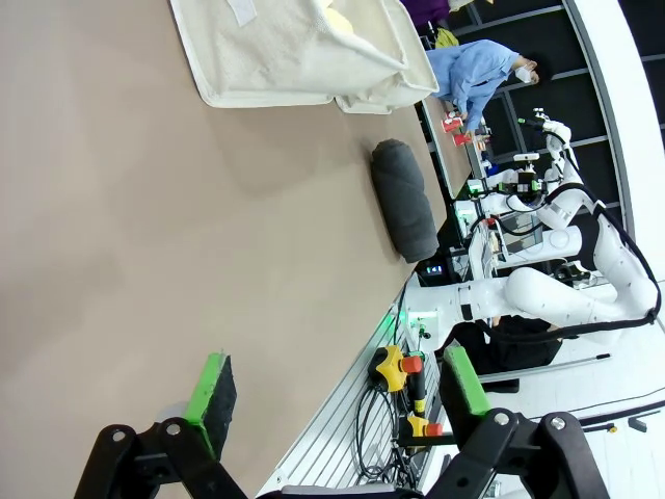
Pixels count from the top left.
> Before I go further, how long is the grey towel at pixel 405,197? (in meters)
That's around 0.215 m.
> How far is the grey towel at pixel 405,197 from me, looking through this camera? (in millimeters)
Roughly 608 mm from the viewpoint.
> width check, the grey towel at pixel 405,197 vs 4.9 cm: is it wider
yes
